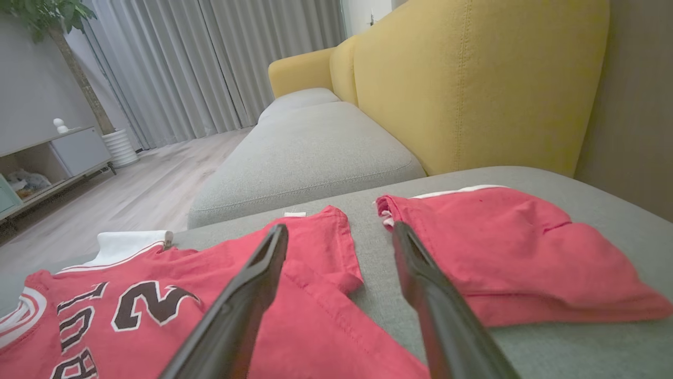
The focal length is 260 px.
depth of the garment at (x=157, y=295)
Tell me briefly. 8.1 inches, roughly.
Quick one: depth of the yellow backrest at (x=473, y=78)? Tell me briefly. 17.5 inches from the camera.
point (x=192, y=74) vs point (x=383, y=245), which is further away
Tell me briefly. Point (x=192, y=74) is more distant.
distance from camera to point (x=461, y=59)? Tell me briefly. Approximately 17.4 inches.
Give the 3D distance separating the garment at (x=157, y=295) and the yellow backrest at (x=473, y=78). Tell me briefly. roughly 21.3 inches
